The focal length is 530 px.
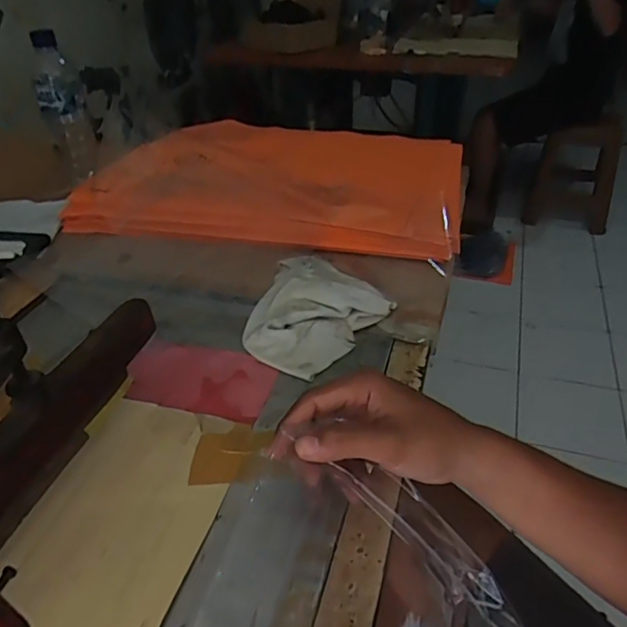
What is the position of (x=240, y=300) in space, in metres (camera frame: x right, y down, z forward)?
(-0.081, -0.014, 0.583)

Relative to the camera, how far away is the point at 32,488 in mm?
347

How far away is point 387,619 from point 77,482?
1.433 ft

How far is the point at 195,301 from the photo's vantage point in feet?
1.92

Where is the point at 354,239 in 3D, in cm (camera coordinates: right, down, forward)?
(5.1, -9.1, 64.8)

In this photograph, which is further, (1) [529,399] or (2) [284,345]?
(1) [529,399]

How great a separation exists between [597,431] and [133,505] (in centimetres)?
206.9

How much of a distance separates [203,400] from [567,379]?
5.599 ft

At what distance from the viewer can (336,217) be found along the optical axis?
2.159ft

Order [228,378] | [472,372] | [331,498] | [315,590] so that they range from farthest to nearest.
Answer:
1. [472,372]
2. [228,378]
3. [331,498]
4. [315,590]

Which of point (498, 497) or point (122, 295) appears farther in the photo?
point (122, 295)

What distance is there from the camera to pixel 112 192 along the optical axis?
747 mm

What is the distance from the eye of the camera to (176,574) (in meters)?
0.34

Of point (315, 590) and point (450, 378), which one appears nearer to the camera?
point (315, 590)

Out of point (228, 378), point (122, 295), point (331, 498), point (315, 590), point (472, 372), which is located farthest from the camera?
point (472, 372)

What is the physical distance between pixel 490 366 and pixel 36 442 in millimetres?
1754

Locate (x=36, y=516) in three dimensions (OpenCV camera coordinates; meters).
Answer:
(-0.197, 0.144, 0.377)

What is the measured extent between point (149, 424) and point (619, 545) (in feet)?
1.22

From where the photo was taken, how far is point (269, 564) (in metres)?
0.34

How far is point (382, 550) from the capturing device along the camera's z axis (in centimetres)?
35.7

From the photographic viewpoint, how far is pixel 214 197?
70.1cm

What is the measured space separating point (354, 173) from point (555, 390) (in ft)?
4.49

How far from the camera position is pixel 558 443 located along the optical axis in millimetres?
2074
